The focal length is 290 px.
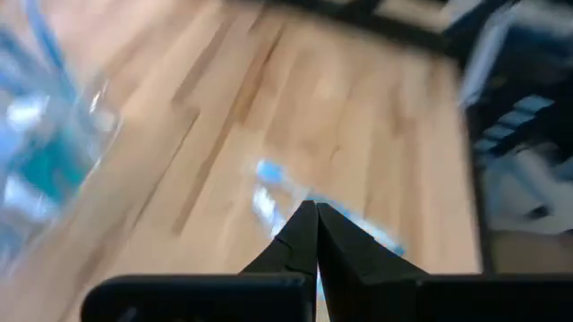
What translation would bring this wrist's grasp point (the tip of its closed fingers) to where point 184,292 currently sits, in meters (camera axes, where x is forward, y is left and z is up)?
(-0.074, 0.023, 0.003)

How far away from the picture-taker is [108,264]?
0.908 feet

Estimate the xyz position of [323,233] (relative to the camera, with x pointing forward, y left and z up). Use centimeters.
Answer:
(8.4, -1.0, -2.0)

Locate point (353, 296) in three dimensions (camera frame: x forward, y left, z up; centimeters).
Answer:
(6.3, -1.4, -2.9)

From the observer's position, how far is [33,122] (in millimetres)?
271

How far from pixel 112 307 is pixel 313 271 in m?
0.038

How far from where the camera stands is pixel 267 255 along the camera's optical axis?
0.217 feet

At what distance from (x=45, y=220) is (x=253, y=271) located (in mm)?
322

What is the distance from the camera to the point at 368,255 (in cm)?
6.6

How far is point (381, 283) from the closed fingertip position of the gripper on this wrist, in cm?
5.9

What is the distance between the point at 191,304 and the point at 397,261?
0.151 feet

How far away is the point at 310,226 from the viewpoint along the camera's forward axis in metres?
0.083

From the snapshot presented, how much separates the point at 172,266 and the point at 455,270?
319mm

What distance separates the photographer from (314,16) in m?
0.606

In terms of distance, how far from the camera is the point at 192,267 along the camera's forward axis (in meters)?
0.285

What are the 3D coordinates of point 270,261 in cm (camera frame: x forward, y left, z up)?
(6.3, 0.4, -2.1)

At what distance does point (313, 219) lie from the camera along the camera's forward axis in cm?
8.9

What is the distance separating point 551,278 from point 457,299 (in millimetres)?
12

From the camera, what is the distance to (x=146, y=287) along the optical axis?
0.035 metres
